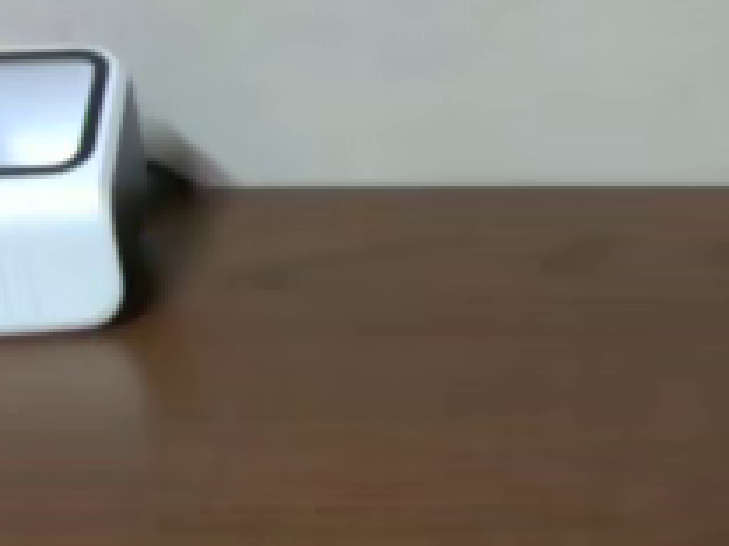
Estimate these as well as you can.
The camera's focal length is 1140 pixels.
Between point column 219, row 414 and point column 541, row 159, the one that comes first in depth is point column 219, row 414.
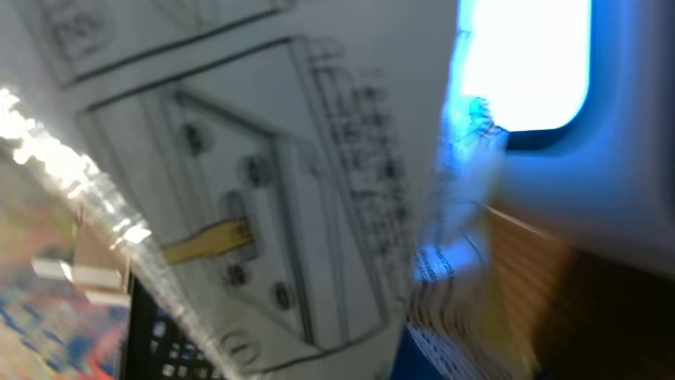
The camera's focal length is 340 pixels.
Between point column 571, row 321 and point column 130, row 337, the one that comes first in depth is point column 571, row 321.
